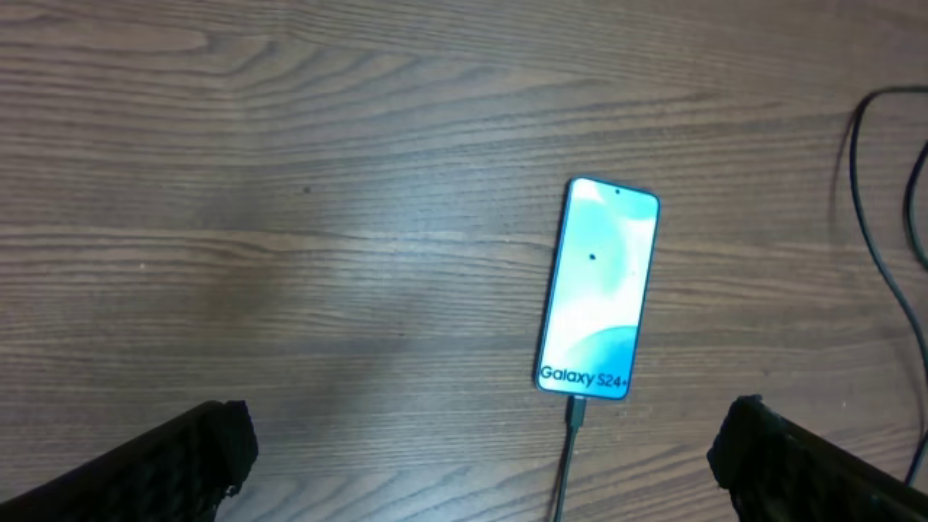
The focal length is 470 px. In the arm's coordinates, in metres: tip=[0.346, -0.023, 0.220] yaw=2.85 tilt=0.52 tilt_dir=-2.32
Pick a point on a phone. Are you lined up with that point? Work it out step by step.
Phone: at (611, 210)
Where the gripper would land: (380, 314)
Gap right in the image ≈ 0.166 m
Gap up in the image ≈ 0.075 m
Image right, in the arm's axes = (cos(yaw), sin(yaw)) = (cos(2.85), sin(2.85)) = (-0.958, 0.287)
Image up, in the arm's axes = (-sin(yaw), cos(yaw)) = (-0.287, -0.958)
Move = gap right × image right + gap up × image up = 0.166 × (-0.958, 0.287) + 0.075 × (-0.287, -0.958) = (-0.181, -0.024) m
Target = tip + move = (0.346, -0.023) + (-0.181, -0.024) = (0.165, -0.047) m
Distance to move = √((-0.181)² + (-0.024)²) = 0.183 m
Lined up (within 0.02 m)? 0.183 ≥ 0.02, so no
